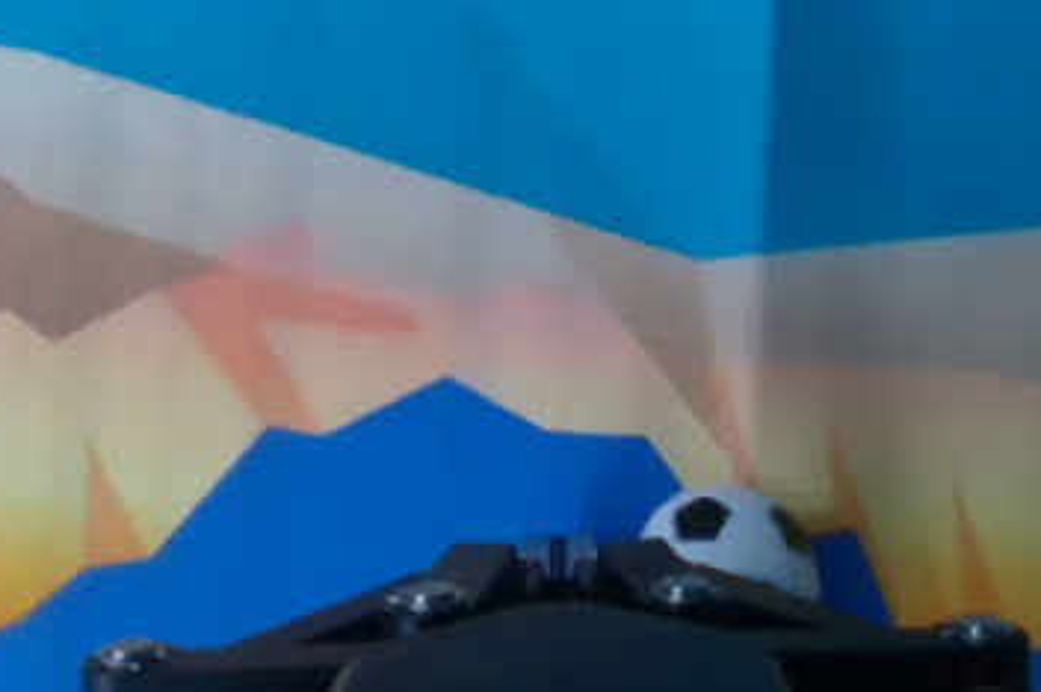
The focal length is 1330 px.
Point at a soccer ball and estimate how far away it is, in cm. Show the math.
Position in the image: (723, 524)
Endpoints: (659, 507), (812, 554)
Apparent size = sqrt((812 - 659)**2 + (554 - 507)**2) = 160 px
Physical size ~ 3.2 cm
Distance = focal length * physical size / apparent size = 1330 * 3.2 / 160 = 26.6 cm
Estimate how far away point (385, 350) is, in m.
0.280
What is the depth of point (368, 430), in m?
0.278
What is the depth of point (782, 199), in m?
0.278
